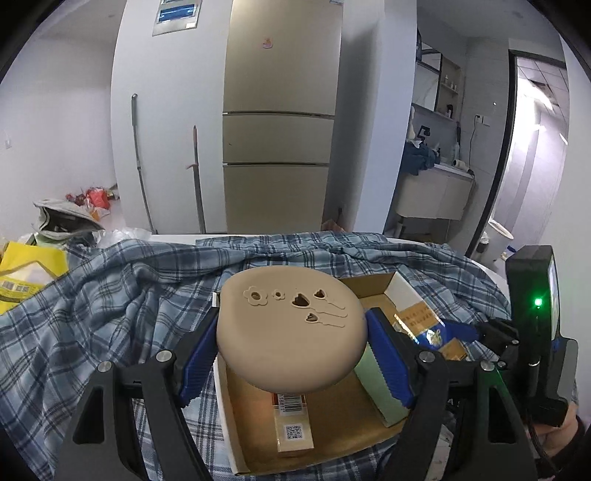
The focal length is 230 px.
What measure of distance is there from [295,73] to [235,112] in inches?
12.75

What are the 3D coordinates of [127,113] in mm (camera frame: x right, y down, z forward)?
(-1158, -939, 1025)

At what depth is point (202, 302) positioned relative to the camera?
0.269 meters

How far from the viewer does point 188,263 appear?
294 millimetres

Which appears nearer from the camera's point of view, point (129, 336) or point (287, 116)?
point (129, 336)

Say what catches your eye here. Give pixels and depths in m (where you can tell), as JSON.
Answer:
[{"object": "open cardboard box", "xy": [222, 400], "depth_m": 0.134}, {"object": "fridge", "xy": [281, 148], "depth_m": 0.988}, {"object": "yellow bag", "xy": [26, 270]}, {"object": "round tan cushion", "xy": [288, 333], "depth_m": 0.095}]

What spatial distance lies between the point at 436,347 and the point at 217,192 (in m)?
1.585

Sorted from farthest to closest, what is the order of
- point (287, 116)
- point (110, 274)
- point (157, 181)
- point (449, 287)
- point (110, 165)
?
point (110, 165) → point (157, 181) → point (287, 116) → point (449, 287) → point (110, 274)

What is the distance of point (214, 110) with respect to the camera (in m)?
1.197

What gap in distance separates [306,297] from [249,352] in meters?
0.042

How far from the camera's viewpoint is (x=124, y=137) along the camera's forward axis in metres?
1.114

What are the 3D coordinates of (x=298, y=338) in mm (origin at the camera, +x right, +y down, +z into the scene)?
(1, 38, 93)

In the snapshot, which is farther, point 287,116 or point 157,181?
point 157,181

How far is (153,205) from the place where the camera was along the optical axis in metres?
1.449

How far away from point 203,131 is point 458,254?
4.951ft

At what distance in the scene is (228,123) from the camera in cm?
87.2

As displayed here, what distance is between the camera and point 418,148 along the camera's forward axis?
1.178 metres

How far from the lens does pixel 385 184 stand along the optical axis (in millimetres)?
1269
